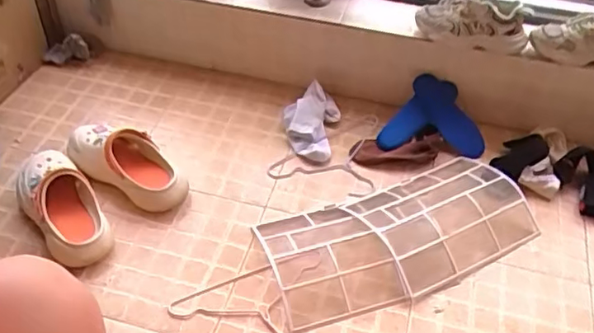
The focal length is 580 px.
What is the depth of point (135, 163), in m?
1.073
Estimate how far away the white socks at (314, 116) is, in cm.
125.5
